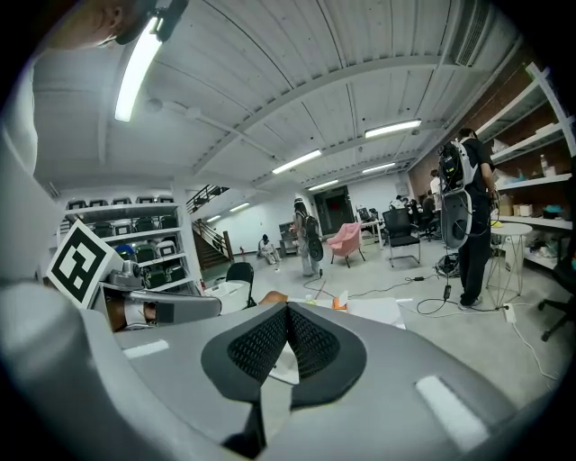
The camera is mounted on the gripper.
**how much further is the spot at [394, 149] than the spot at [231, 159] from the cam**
It's 0.51 m farther away.

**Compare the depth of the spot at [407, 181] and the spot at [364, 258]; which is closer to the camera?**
Should be the spot at [364, 258].

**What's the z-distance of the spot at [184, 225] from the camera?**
Depth: 1.99 m.

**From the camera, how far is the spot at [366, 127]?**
Depth: 2.28 m.

